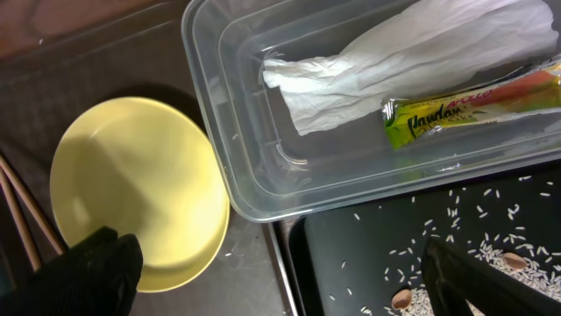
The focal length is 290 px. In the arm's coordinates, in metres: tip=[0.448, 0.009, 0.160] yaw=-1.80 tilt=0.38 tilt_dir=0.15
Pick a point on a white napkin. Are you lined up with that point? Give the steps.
White napkin: pixel (450, 39)
Where the gripper would land: (295, 211)
Gap right in the image ≈ 0.109 m
Gap up in the image ≈ 0.115 m
Image right, in the arm's axes = (cos(yaw), sin(yaw)) = (cos(-1.80), sin(-1.80)) = (-0.227, -0.974)
Image up, in the arm's axes = (-sin(yaw), cos(yaw)) = (0.974, -0.227)
Move = gap right · image right + gap up · image up = 0.109 · (-0.227, -0.974) + 0.115 · (0.974, -0.227) = (0.087, -0.132) m
New position = tip + move = (0.448, 0.009) + (0.087, -0.132) = (0.535, -0.123) m
Length of the move = √(0.087² + (-0.132)²) = 0.158 m
Lined up (within 0.02 m)? 0.158 ≥ 0.02, so no
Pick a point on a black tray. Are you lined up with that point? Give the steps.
Black tray: pixel (331, 238)
Where the gripper would land: (295, 211)
Gap right in the image ≈ 0.024 m
Gap up in the image ≈ -0.052 m
Image right, in the arm's axes = (cos(yaw), sin(yaw)) = (cos(-1.80), sin(-1.80)) = (-0.227, -0.974)
Image up, in the arm's axes = (-sin(yaw), cos(yaw)) = (0.974, -0.227)
Move = gap right · image right + gap up · image up = 0.024 · (-0.227, -0.974) + (-0.052) · (0.974, -0.227) = (-0.056, -0.012) m
New position = tip + move = (0.448, 0.009) + (-0.056, -0.012) = (0.392, -0.003) m
Length of the move = √((-0.056)² + (-0.012)²) = 0.057 m
Lined up (within 0.02 m)? 0.057 ≥ 0.02, so no
